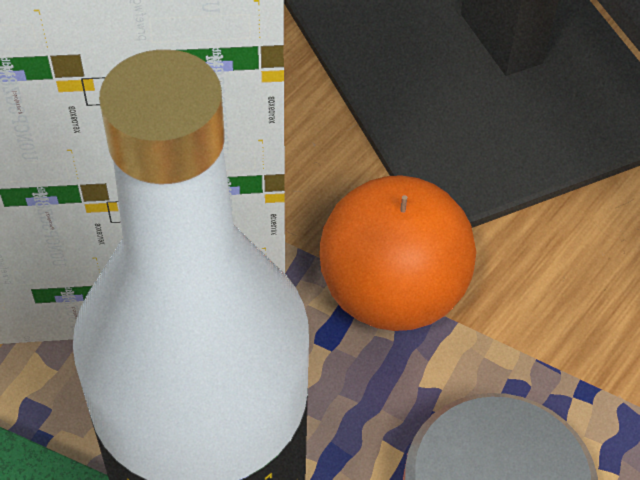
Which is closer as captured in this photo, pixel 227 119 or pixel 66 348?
pixel 227 119

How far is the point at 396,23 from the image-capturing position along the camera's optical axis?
2.369 feet

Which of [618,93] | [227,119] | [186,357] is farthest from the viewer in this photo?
[618,93]

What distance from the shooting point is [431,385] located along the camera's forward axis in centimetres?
59.3

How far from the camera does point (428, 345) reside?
606 millimetres

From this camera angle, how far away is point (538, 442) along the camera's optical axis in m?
0.538

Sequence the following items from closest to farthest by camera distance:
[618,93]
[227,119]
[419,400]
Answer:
[227,119] → [419,400] → [618,93]

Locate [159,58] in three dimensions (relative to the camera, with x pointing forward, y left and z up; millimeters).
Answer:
(305, 40, 46)

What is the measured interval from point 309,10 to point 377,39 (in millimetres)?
46

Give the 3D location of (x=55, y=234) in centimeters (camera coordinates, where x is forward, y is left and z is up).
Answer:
(53.0, 11.6, 0.2)

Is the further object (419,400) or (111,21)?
(419,400)

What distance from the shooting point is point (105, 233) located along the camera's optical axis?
20.97 inches

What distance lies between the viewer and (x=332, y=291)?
58.6 cm

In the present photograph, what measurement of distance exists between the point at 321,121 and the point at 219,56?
9.63 inches

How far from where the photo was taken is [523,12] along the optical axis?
0.660 m

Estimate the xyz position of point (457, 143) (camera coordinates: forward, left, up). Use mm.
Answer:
(670, -76, 53)

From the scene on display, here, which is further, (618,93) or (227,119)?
(618,93)

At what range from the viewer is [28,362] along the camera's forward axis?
0.596m

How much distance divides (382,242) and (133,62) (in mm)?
271

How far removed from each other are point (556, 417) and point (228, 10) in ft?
0.797

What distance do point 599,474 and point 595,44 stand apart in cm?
27.1

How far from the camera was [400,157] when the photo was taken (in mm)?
663

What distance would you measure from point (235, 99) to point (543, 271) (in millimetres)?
234
